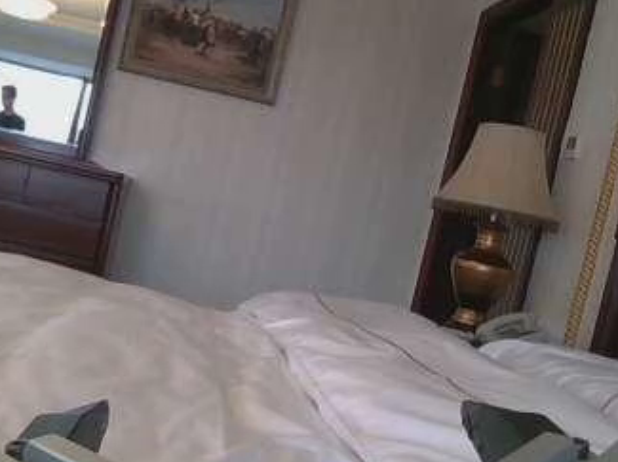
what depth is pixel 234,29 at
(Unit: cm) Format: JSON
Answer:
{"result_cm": 374.4}
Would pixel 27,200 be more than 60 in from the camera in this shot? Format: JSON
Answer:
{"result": true}
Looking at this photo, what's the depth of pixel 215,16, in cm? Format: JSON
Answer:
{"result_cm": 372.2}
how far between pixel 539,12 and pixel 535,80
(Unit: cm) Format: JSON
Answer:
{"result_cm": 56.5}
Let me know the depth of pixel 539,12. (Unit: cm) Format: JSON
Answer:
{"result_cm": 351.7}
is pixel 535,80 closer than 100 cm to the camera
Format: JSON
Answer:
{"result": false}
